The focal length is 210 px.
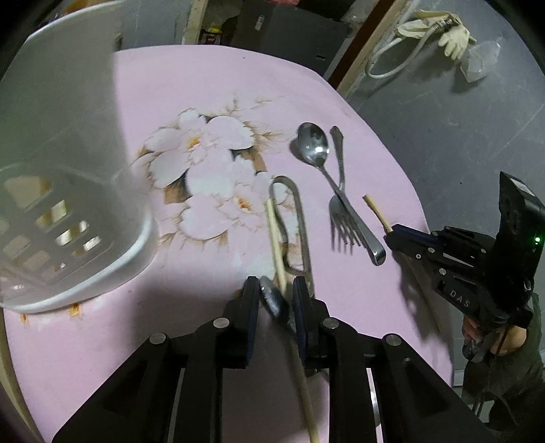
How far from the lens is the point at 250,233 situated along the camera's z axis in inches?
5.58

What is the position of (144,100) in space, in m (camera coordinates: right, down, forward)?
(-0.142, -0.143, 0.165)

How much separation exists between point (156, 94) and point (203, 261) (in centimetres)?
20.2

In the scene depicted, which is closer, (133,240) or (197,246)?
(133,240)

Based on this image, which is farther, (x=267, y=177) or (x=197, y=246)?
(x=267, y=177)

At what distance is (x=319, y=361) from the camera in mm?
63

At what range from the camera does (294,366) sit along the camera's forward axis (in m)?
0.113

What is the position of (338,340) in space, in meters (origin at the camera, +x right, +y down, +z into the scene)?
(0.023, 0.040, 0.065)

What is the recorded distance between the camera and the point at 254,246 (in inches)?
5.47

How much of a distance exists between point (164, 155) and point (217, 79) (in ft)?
0.504

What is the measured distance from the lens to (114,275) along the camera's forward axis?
3.53 inches

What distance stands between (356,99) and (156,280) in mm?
1101

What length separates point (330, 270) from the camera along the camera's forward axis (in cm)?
15.5

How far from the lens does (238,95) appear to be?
21.1cm

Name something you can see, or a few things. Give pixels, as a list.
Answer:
- white slotted plastic holder [68, 143]

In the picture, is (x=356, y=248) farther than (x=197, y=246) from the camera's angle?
Yes

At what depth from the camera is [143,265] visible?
0.354ft

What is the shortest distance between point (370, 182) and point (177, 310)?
22.9 centimetres
